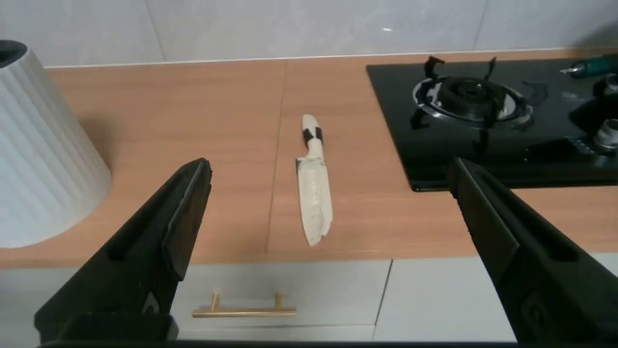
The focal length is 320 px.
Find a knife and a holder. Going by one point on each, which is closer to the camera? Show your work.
Knife: at (314, 184), depth: about 40.9 cm
Holder: at (39, 145), depth: about 34.9 cm
Comparison: 34.9 < 40.9
Answer: holder
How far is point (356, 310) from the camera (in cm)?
43.2
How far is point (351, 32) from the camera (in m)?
0.78
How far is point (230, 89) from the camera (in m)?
0.61
